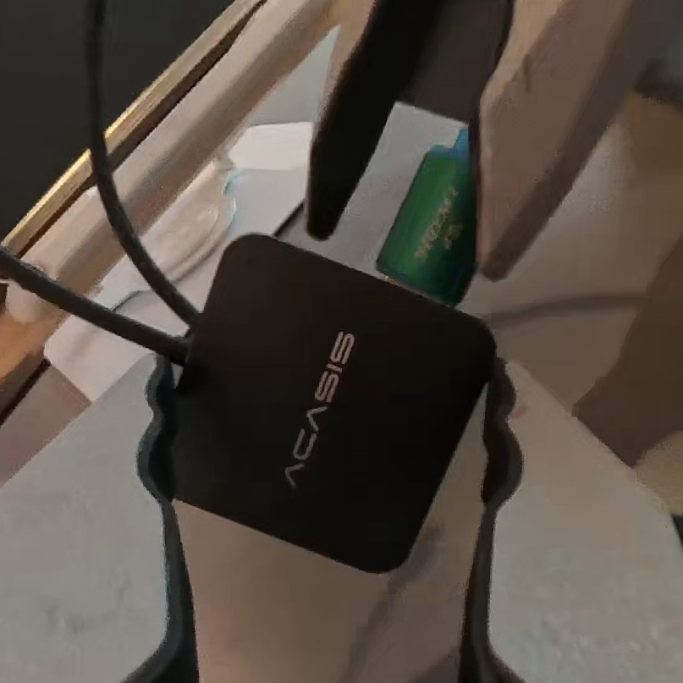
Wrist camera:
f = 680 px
[request] I need the actual distance from pixel (614, 173) to the switch near (333, 402), not the on-screen one. A rough figure will do.
[reply] 18 centimeters
[request] For pixel (559, 557) and pixel (499, 396), which is farther from the camera?
[reply] Pixel (499, 396)
[request] i need the depth for the switch near (333, 402)
A rough figure will do.
[reply] 14 centimeters
[request] Is the distance from the camera to pixel (371, 541) smaller than the distance from the camera to pixel (586, 103)? Write 1 for yes and 0 for no.
[reply] 0
[request] What distance separates pixel (614, 173) from the camera? A rough figure will do.
[reply] 27 centimeters
[request] What distance separates pixel (509, 239) from the camera? A rough figure will do.
[reply] 13 centimeters
